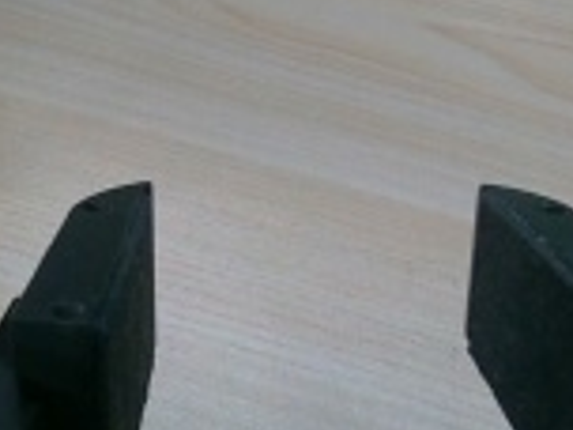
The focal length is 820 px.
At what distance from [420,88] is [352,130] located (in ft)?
0.084

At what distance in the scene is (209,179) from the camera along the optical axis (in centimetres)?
19.1

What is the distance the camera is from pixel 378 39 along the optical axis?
0.230 metres

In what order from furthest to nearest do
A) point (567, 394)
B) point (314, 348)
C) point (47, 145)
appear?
point (47, 145), point (314, 348), point (567, 394)

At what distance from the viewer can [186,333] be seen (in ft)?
0.534

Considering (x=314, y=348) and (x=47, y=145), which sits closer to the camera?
(x=314, y=348)

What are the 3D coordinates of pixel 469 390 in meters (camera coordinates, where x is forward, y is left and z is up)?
(0.159, -0.035, -0.033)

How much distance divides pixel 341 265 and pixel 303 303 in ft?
0.043

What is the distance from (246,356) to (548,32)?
0.138 meters

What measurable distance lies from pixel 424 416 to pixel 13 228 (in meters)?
0.095

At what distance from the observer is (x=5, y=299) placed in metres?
0.165

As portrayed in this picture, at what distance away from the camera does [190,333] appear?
163 millimetres

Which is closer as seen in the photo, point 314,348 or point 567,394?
point 567,394

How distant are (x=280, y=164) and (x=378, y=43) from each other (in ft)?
0.182

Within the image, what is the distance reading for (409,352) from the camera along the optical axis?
164mm

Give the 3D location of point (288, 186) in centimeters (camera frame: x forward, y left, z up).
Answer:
(19.1, 0.0, 0.7)

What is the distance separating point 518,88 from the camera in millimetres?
220

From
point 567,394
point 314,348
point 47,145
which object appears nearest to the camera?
point 567,394

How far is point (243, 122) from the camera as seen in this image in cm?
20.4

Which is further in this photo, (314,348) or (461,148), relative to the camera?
(461,148)

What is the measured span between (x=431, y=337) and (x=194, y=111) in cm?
8.3

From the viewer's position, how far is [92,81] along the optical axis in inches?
8.28

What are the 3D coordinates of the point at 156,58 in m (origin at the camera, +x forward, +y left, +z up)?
(0.218, 0.035, 0.042)
